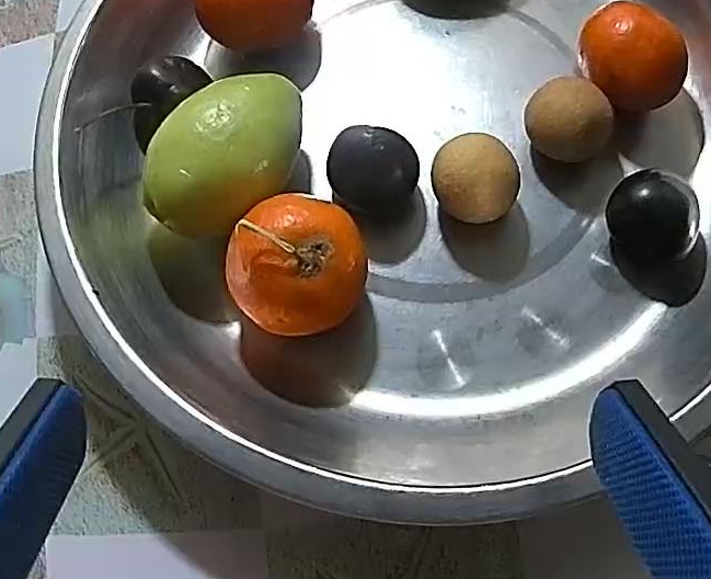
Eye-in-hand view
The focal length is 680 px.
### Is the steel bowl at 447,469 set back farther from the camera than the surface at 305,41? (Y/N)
N

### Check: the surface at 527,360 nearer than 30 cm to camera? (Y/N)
Y

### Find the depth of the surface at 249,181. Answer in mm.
~178 mm

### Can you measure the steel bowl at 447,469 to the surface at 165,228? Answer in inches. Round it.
~4 in

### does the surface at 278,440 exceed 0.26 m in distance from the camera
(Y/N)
N

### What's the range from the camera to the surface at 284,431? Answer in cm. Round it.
~17 cm

